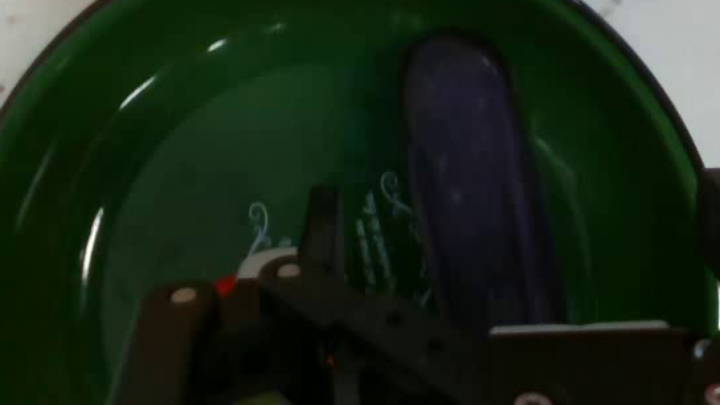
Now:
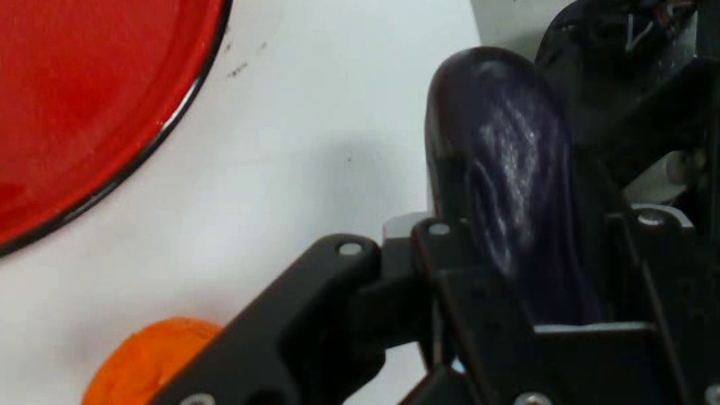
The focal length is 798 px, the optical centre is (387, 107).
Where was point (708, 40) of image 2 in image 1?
out of view
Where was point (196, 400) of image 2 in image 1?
on the gripper
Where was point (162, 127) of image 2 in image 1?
out of view
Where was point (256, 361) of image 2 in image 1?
on the gripper
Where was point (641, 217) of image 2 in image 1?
on the gripper
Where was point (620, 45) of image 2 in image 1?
out of view
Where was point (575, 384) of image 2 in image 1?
on the gripper
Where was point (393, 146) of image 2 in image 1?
out of view
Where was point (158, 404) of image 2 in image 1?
on the gripper
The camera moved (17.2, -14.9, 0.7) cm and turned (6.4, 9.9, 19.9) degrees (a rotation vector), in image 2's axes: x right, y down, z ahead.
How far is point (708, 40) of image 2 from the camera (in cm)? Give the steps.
Match in image 1: out of view, so can't triangulate
Estimated depth ~ 64.8 cm
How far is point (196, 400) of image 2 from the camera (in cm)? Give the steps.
Match in image 1: it moves with the camera, so can't triangulate
Estimated depth ~ 10.5 cm
